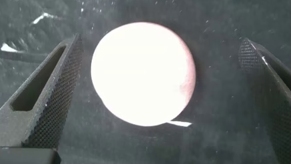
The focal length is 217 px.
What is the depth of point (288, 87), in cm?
9.3
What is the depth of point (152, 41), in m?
0.124
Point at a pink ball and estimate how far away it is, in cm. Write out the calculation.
Pixel: (142, 74)
Endpoints: (90, 74), (195, 74)
Size in the image = 195 - 90 = 105 px
Physical size ≈ 6.3 cm
Distance = focal length · physical size / size in the image = 217 · 6.3 / 105 = 13.0 cm
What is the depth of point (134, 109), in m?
0.129
